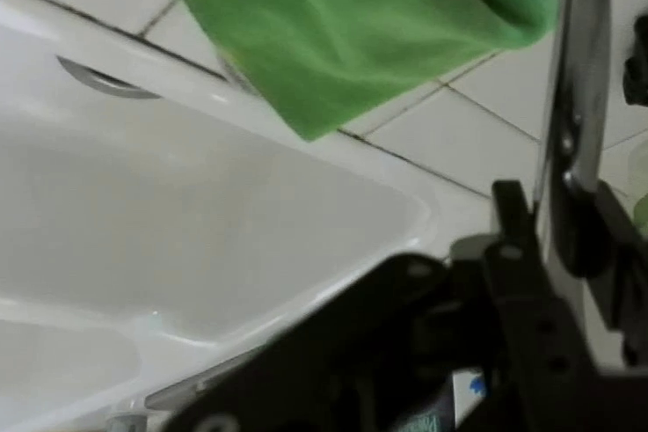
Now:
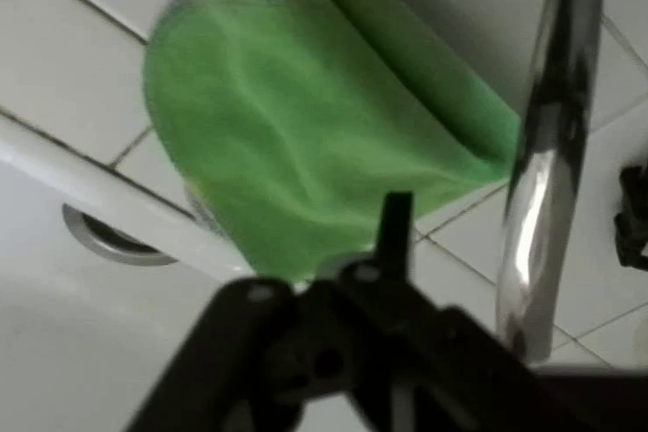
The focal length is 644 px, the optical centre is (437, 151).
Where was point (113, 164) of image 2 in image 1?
[142, 34]
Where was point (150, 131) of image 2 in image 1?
[178, 2]
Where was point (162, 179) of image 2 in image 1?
[192, 46]
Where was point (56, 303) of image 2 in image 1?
[62, 137]
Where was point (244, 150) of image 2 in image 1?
[276, 19]
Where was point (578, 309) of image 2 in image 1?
hidden
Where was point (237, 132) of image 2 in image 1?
[269, 3]
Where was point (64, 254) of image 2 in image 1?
[61, 90]
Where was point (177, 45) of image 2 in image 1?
out of view
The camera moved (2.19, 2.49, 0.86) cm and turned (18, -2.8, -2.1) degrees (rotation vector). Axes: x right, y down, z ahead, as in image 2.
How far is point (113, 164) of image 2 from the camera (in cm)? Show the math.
In image 1: (142, 34)
Lens distortion: small
Corrected for the turn = (142, 34) rotated by (-18, 2.8, 2.1) degrees = (183, 229)
Shift in x = 183 − 113 = 70 px
Pixels from centre = 183 − 437 = -254 px
Depth = (focal length × move right − pixels from centre × move ahead) ÷ shift = (644 × 2.19 − (-254) × 0.86) ÷ 70 = (1410.36 − (-218.44)) ÷ 70 = 1628.8 ÷ 70 = 23.3 cm
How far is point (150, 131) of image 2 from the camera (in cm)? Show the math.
In image 1: (178, 2)
Lens distortion: small
Corrected for the turn = (178, 2) rotated by (-18, 2.8, 2.1) degrees = (221, 199)
Shift in x = 221 − 150 = 71 px
Pixels from centre = 221 − 437 = -216 px
Depth = (focal length × move right − pixels from centre × move ahead) ÷ shift = (644 × 2.19 − (-216) × 0.86) ÷ 71 = (1410.36 − (-185.76)) ÷ 71 = 1596.12 ÷ 71 = 22.5 cm
